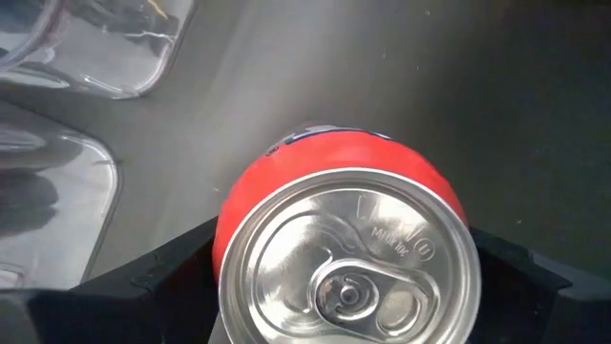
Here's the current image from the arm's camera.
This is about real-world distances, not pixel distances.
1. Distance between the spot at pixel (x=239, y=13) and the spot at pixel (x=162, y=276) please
17.8 centimetres.
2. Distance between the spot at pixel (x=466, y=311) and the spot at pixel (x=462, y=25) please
19.8 centimetres.
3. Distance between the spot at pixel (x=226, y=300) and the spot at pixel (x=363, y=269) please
3.4 centimetres.
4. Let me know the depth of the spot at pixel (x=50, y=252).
19.5 centimetres.
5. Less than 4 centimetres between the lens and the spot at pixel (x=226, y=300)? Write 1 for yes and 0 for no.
0
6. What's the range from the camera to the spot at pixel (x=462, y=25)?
20.4 centimetres.
